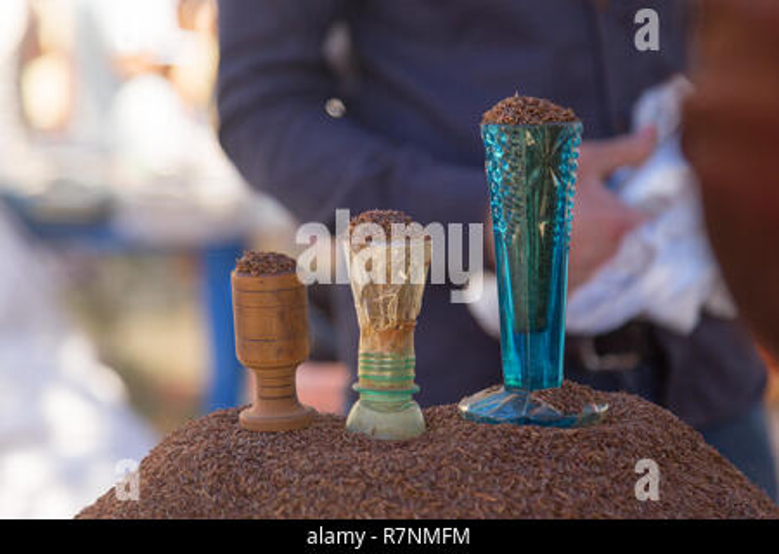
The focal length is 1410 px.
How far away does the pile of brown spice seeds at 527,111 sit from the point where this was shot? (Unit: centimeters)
approximately 87.7 centimeters
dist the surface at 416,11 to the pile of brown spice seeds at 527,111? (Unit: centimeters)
approximately 35.8 centimeters
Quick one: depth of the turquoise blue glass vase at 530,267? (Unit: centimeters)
approximately 89.2 centimeters
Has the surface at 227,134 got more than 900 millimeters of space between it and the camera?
yes
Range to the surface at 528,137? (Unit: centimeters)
approximately 87.2 centimeters
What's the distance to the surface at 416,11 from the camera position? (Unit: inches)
approximately 47.5 inches
